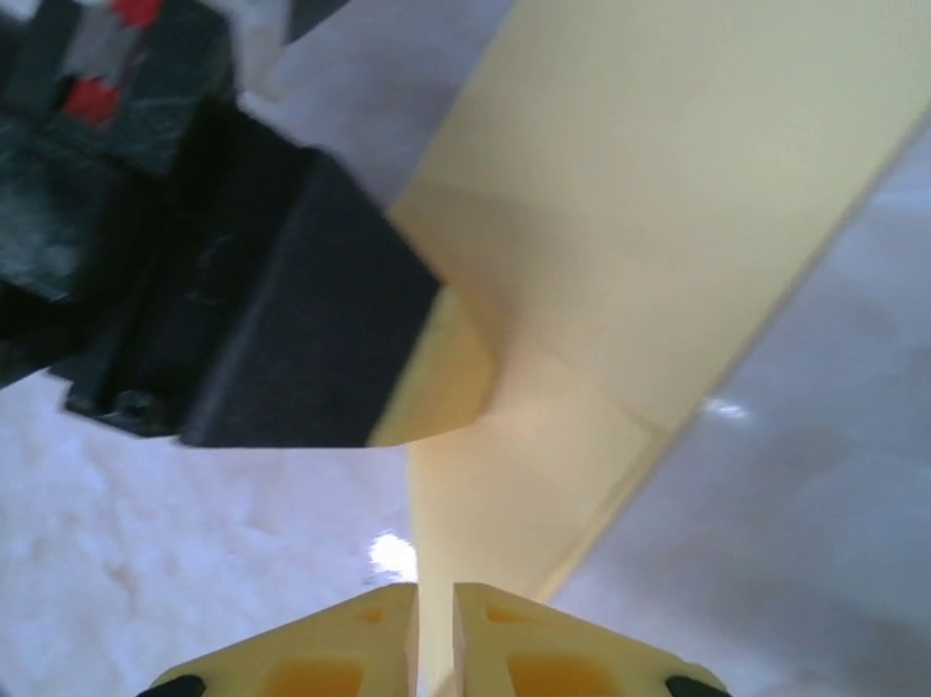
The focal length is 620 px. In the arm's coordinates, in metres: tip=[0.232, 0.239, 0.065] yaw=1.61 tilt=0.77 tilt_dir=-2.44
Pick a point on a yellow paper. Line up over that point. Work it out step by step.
Yellow paper: pixel (643, 167)
Where the gripper would land: (563, 559)
Error right in the picture ≈ 0.024 m
Error up in the picture ≈ 0.090 m
Picture right, in the arm's axes = (cos(yaw), sin(yaw)) = (cos(1.61), sin(1.61)) = (-0.039, 0.999)
Picture up, in the arm's axes = (-sin(yaw), cos(yaw)) = (-0.999, -0.039)
Move = error right × picture right + error up × picture up = 0.024 × (-0.039, 0.999) + 0.090 × (-0.999, -0.039) = (-0.091, 0.020) m
Target = tip + move = (0.232, 0.239) + (-0.091, 0.020) = (0.141, 0.259) m
Distance to move = √((-0.091)² + 0.020²) = 0.093 m
Already lined up (within 0.02 m)? 0.093 ≥ 0.02, so no
